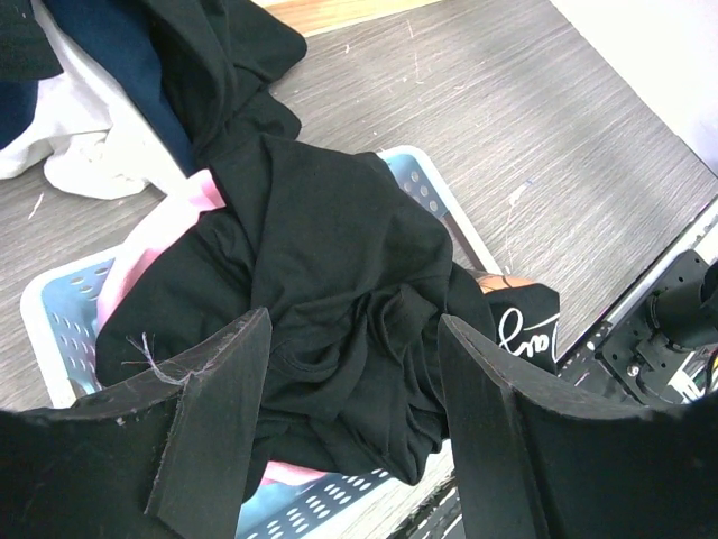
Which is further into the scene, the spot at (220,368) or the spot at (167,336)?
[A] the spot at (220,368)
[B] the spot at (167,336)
[B] the spot at (167,336)
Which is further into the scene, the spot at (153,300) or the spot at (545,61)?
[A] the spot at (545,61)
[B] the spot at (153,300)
[A] the spot at (545,61)
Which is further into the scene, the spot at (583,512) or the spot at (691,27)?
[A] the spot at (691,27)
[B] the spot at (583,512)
[A] the spot at (691,27)
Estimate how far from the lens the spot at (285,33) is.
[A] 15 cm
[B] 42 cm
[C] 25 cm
[B] 42 cm
